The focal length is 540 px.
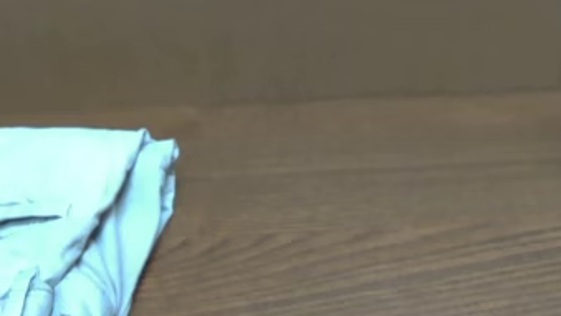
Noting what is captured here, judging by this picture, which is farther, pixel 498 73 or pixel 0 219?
pixel 498 73

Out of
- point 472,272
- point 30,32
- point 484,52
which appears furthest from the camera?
point 484,52

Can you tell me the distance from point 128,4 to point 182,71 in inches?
3.48

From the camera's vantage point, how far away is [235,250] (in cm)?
38.5

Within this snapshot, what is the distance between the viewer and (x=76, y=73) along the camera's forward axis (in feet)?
1.932

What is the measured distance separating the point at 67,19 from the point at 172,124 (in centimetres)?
15.1

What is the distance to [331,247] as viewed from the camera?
0.384 m

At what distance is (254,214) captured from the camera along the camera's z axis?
424 millimetres

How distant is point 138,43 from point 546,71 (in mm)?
462

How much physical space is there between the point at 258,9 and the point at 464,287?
1.156 ft

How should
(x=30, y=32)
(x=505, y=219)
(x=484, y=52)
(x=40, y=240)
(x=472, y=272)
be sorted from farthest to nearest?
(x=484, y=52) > (x=30, y=32) > (x=505, y=219) > (x=472, y=272) > (x=40, y=240)

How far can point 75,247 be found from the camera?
1.033ft

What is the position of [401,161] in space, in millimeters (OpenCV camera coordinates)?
(111, 3, 491)

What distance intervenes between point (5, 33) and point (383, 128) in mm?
401

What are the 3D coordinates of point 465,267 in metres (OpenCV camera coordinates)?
(0.127, 0.075, 0.362)

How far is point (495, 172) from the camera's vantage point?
1.540 ft

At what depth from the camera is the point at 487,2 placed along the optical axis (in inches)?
22.57

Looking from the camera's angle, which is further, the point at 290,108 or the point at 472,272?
the point at 290,108

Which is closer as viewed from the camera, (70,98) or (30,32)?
(30,32)

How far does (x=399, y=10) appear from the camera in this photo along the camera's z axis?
22.52 inches

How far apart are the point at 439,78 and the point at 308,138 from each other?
0.188 meters

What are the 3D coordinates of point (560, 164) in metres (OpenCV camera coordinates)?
(0.253, 0.006, 0.478)

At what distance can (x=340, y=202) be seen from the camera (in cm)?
43.6
